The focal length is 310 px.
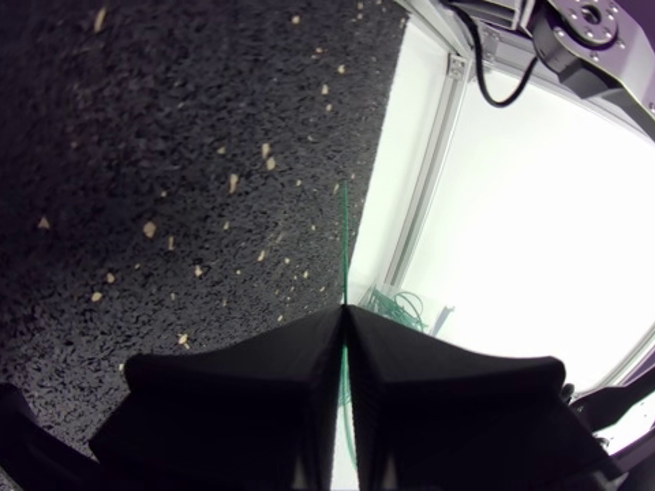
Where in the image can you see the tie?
(344, 239)

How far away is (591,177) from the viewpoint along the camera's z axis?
436 mm

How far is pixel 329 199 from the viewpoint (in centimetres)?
20.4

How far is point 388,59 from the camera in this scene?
18.9 cm

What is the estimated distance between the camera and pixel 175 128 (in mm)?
79

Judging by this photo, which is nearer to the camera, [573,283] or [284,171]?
[284,171]

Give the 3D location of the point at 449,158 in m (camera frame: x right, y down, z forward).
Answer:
(0.247, -0.175, 0.579)

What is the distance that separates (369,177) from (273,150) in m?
0.146

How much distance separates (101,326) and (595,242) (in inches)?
29.91

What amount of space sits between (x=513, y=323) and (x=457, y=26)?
69.3 centimetres

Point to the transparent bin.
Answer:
(400, 310)

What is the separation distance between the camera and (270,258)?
165 millimetres

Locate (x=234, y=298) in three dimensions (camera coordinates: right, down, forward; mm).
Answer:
(-46, 26, 147)

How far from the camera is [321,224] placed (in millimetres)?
210

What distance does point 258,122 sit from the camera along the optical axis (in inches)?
4.35

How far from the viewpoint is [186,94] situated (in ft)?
0.249

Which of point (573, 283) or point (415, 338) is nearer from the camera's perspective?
point (415, 338)

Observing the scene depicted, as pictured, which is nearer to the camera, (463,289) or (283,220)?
(283,220)

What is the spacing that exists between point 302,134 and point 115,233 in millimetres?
98
